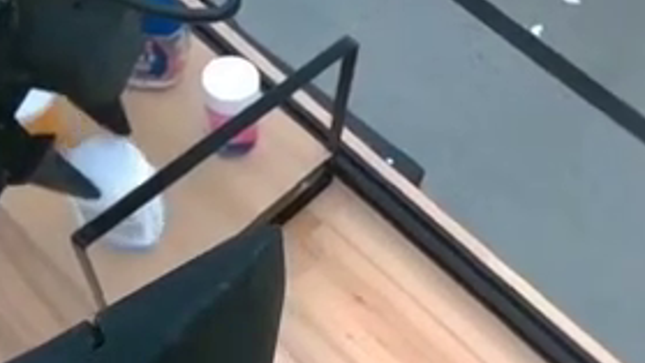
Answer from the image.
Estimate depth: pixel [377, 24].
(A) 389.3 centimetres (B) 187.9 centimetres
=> B
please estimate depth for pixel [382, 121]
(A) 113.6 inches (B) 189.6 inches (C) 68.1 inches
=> C
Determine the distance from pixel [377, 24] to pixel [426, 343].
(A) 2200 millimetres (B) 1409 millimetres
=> B
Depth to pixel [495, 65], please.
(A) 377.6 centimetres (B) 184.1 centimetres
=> B
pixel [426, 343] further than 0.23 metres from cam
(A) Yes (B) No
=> A
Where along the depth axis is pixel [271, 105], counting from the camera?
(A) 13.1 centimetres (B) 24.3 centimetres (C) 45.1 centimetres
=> C
